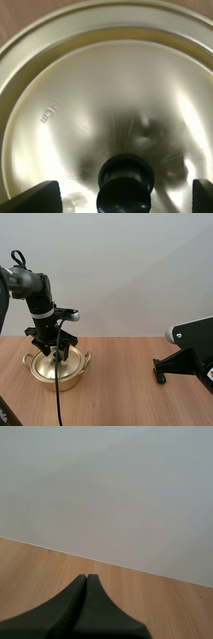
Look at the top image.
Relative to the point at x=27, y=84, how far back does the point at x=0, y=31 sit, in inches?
2.5 in.

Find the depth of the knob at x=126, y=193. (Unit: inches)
4.4 in.

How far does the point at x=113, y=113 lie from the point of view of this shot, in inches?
5.4 in.

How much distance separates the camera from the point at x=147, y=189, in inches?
4.6 in.

